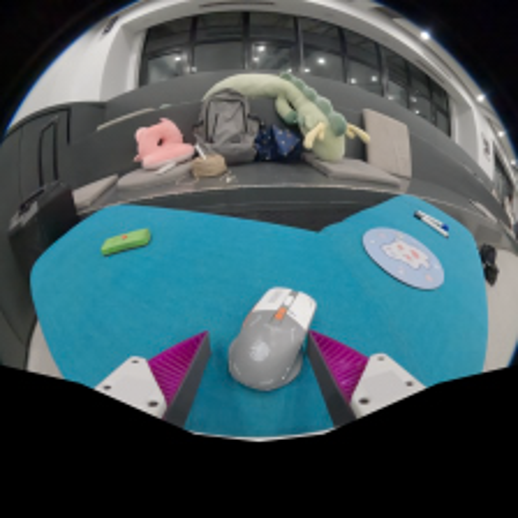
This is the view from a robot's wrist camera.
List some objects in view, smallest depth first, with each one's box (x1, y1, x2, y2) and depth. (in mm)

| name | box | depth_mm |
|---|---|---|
| round blue coaster | [363, 227, 444, 289] | 316 |
| green box | [102, 229, 150, 257] | 333 |
| beige cushion | [118, 162, 192, 192] | 725 |
| beige pouch | [192, 155, 227, 178] | 757 |
| green dragon plush toy | [204, 72, 370, 162] | 783 |
| gray backpack | [194, 88, 259, 164] | 847 |
| beige cushion | [303, 153, 400, 187] | 848 |
| pink plush pillow | [134, 118, 194, 169] | 901 |
| dark blue bag | [254, 125, 303, 162] | 945 |
| beige cushion | [363, 109, 412, 178] | 1057 |

